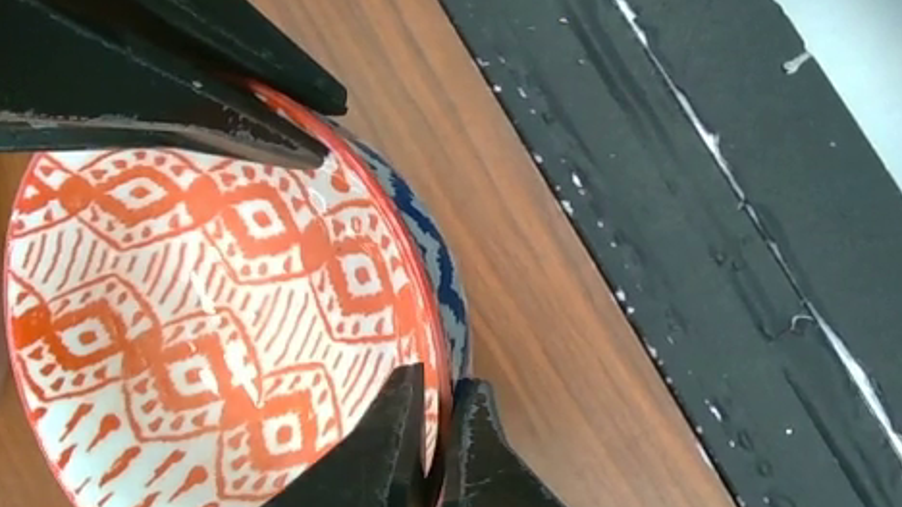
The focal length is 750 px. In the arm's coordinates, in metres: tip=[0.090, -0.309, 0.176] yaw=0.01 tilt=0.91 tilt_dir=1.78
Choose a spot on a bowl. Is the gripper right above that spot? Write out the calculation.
Bowl: pixel (211, 311)
Going straight down, the gripper lands at: (553, 347)
Error right in the image ≈ -0.071 m
Error up in the image ≈ 0.015 m
Image right, in the arm's axes = (cos(yaw), sin(yaw)) = (cos(0.01), sin(0.01)) = (1.000, 0.010)
Image up, in the arm's axes = (-sin(yaw), cos(yaw)) = (-0.010, 1.000)
Move = error right × image right + error up × image up = -0.071 × (1.000, 0.010) + 0.015 × (-0.010, 1.000) = (-0.071, 0.014) m
Target = tip + move = (0.090, -0.309) + (-0.071, 0.014) = (0.019, -0.295) m
Length of the move = √((-0.071)² + 0.014²) = 0.072 m
Lined up (within 0.02 m)? 0.072 ≥ 0.02, so no
